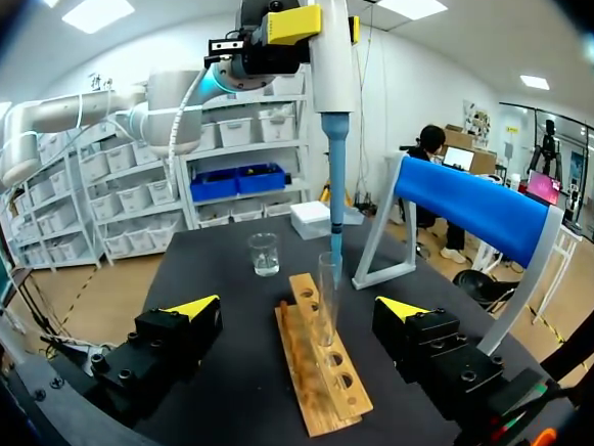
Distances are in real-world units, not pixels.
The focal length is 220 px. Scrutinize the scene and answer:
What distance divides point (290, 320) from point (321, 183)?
2384mm

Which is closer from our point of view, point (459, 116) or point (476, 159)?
point (476, 159)

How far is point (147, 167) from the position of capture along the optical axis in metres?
1.559

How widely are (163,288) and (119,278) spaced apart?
6.188ft

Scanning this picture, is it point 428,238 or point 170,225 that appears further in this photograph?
point 428,238

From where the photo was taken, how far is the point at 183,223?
204.9 centimetres

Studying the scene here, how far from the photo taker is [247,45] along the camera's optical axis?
142mm

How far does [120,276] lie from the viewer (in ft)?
5.216

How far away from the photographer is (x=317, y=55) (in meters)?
0.103

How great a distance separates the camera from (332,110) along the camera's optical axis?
0.117 metres

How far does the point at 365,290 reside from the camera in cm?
42.1

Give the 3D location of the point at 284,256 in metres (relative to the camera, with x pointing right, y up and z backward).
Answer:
(-0.032, -0.086, -0.558)

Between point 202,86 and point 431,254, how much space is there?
84.05 inches

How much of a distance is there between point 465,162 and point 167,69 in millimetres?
2266

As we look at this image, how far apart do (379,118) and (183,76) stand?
2.820 meters

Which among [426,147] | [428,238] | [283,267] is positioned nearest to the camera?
[283,267]

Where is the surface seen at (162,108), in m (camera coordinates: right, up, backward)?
(-0.209, 0.177, -0.252)

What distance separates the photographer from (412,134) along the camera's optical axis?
8.789 feet

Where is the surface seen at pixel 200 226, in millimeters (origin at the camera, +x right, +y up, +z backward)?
(-927, -33, -1943)

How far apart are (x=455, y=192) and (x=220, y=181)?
1758 mm

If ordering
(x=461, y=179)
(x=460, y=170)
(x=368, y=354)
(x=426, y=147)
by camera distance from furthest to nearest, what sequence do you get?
(x=460, y=170)
(x=426, y=147)
(x=368, y=354)
(x=461, y=179)

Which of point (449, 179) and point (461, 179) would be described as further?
point (449, 179)

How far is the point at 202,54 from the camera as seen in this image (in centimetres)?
164.1
